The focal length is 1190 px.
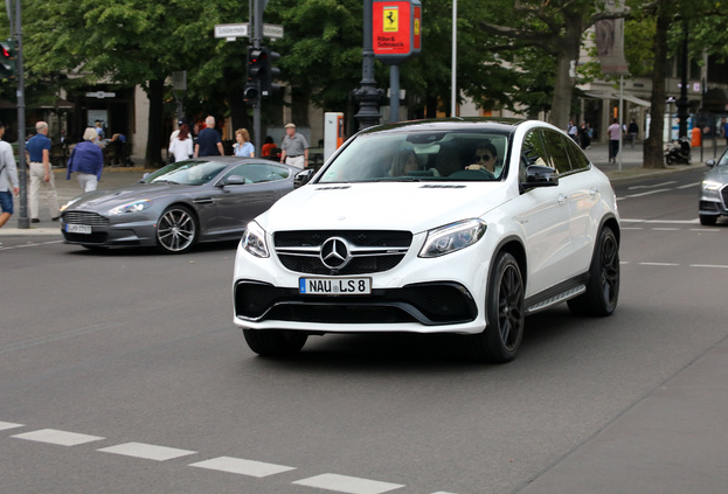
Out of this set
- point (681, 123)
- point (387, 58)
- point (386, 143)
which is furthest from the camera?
point (681, 123)

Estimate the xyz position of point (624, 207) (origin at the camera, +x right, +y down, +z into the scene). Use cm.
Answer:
(564, -86, 2570)

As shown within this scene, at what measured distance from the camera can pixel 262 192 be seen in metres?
17.7

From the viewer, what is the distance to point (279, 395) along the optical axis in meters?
7.07

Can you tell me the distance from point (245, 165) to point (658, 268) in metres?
6.69

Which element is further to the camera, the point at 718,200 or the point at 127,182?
the point at 127,182

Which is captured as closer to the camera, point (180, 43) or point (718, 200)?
point (718, 200)

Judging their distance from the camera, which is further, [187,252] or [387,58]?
[387,58]

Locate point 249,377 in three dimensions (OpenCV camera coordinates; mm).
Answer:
(-738, 844, 7656)

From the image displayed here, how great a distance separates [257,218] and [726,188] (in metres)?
13.6

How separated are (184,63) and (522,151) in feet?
90.4

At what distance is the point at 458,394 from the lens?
7.03m

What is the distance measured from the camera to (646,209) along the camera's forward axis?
2487 centimetres

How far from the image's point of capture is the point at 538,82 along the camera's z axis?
60781mm

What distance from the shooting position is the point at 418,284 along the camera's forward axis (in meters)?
7.38

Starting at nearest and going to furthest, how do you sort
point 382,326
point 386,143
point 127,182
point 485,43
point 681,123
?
point 382,326 → point 386,143 → point 127,182 → point 485,43 → point 681,123

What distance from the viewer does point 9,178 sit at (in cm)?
1756

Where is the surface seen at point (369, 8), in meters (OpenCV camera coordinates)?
(0.12, -4.88, 24.32)

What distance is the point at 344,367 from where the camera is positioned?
7.93 metres

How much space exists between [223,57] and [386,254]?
27.3 m

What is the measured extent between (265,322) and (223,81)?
29.1 meters

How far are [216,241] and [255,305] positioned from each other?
31.9 ft

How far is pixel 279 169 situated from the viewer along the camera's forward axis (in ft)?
60.5
